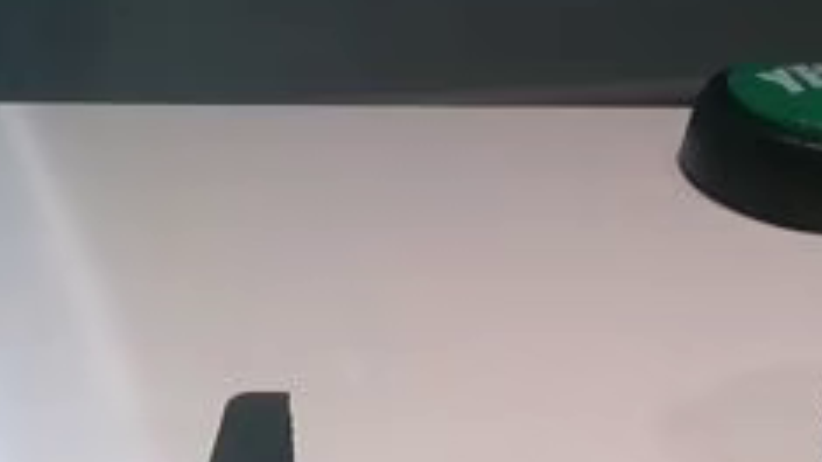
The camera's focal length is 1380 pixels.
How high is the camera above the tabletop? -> 8.2 inches
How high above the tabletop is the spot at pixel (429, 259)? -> 0.0 inches
